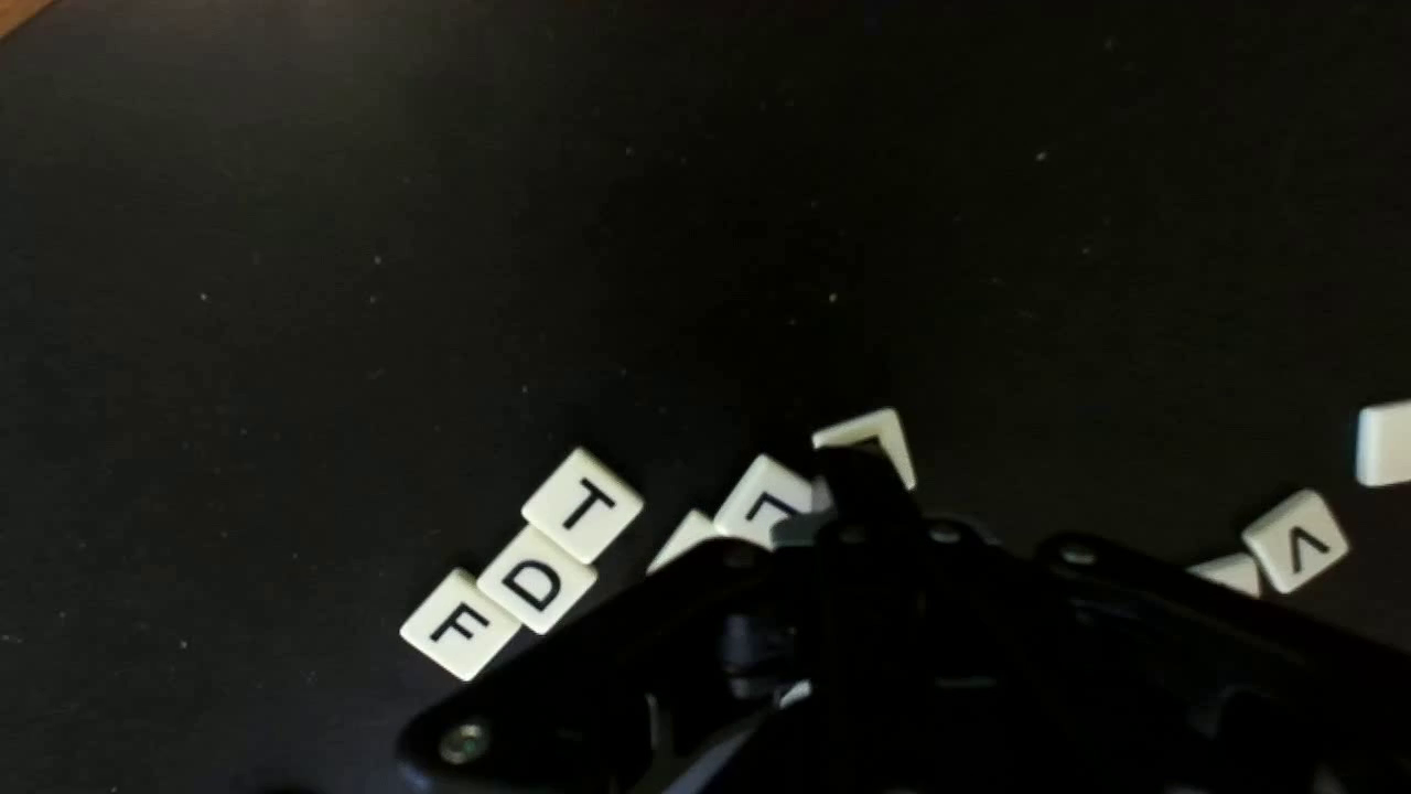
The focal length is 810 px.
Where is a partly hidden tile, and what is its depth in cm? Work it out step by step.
Pixel: (458, 626)
Opposite edges: (432, 657), (487, 598)
Size in the image = sqrt((487 - 432)^2 + (657 - 598)^2) = 81 px
Physical size: about 1.9 cm
Distance = focal length * physical size / size in the image = 810 * 1.9 / 81 = 19.0 cm
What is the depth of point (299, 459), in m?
0.166
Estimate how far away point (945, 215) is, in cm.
16.6
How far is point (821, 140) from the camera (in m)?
0.160
